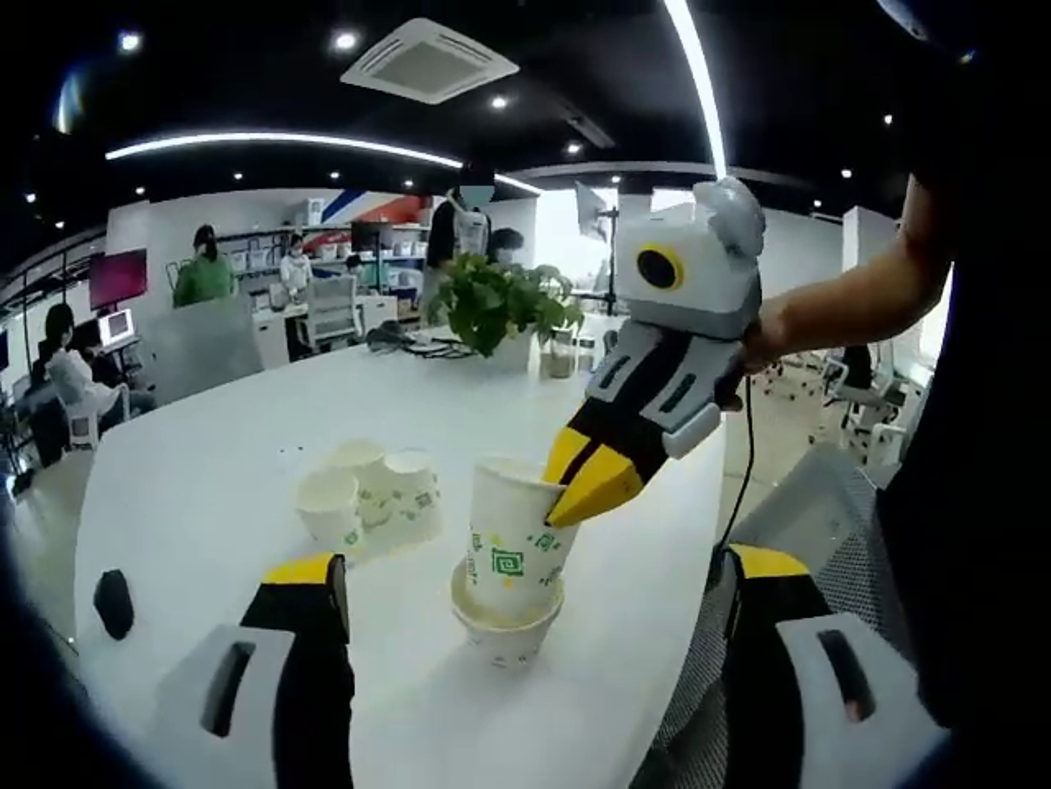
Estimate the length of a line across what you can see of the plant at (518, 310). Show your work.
Physical size: about 38.5 cm
Edges: (434, 297), (581, 321)
Size in pixels = sqrt((581 - 434)^2 + (321 - 297)^2) = 149 px
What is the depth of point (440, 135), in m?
3.610
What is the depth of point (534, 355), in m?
1.055
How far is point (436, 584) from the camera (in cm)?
28.5
